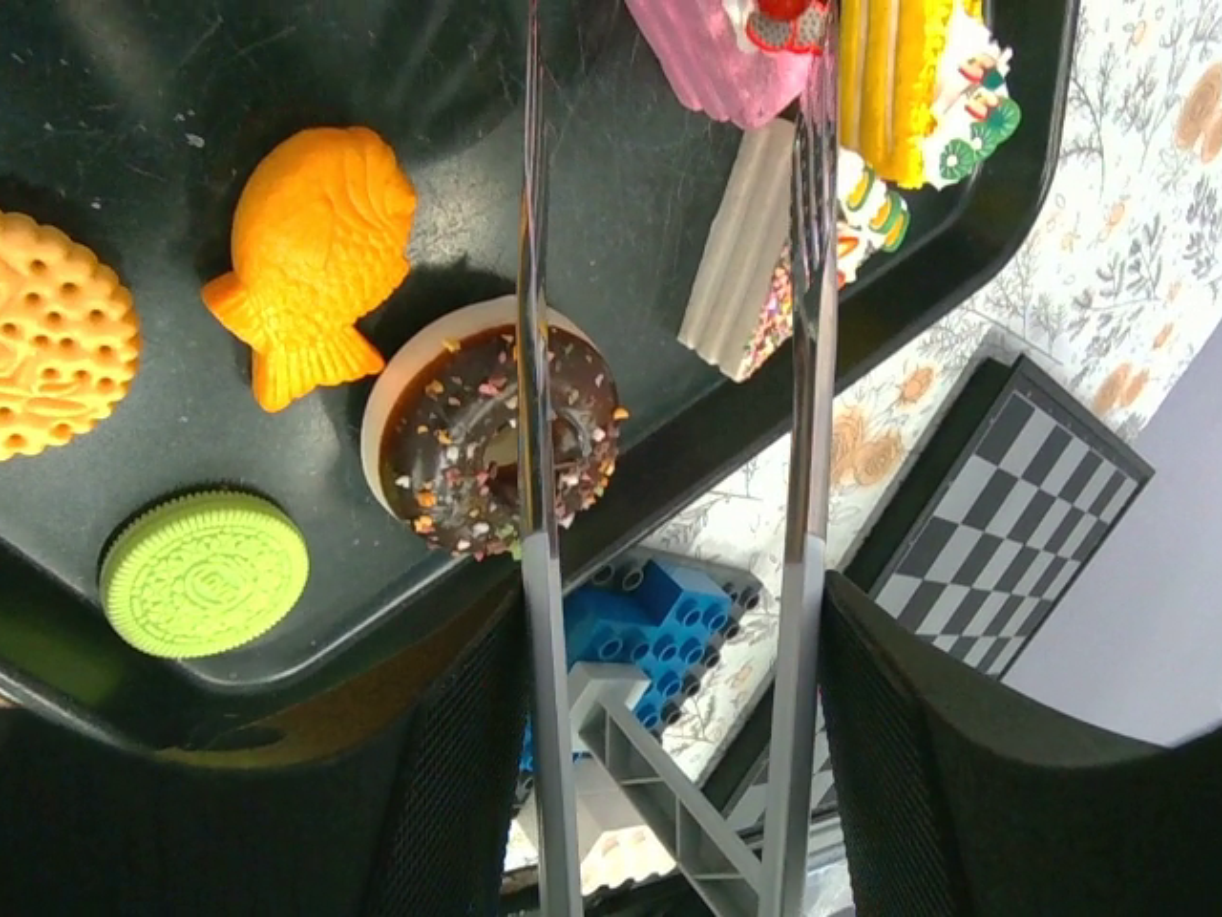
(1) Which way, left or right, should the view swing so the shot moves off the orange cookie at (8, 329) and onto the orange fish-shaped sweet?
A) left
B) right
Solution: B)
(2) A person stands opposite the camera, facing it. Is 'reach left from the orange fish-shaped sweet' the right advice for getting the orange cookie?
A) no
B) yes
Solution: A)
